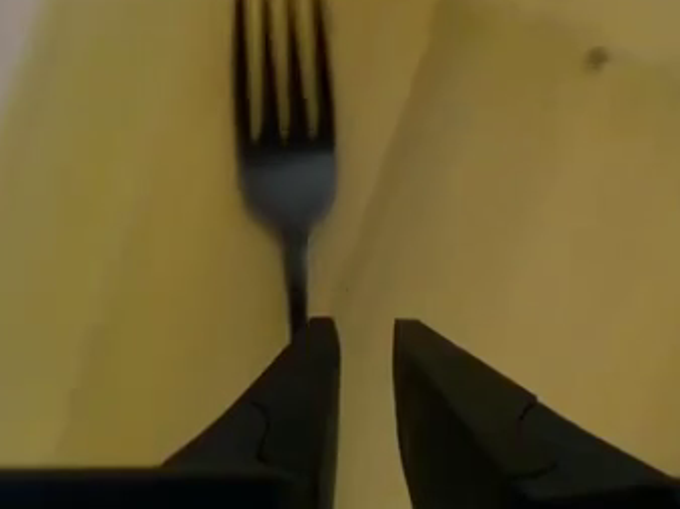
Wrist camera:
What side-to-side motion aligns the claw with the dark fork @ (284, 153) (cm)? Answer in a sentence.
The left/right gap between the gripper fingers and the dark fork @ (284, 153) measures 1.9 cm to the left.
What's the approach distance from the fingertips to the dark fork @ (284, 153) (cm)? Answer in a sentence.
Only counting the approach direction, the dark fork @ (284, 153) is forward of the fingertip plane by 6.7 cm.
